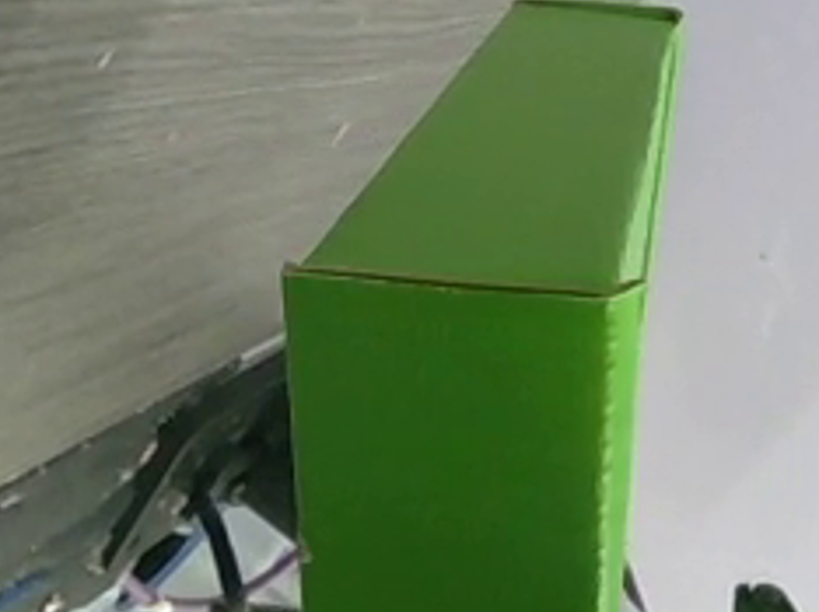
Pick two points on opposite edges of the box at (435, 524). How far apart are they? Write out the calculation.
Real size ≈ 2.7 cm
Edges: (302, 512), (626, 543)
Apparent size = √((626 − 302)² + (543 − 512)²) = 325 px
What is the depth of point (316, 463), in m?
0.111
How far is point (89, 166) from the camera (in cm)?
26.5
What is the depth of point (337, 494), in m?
0.112
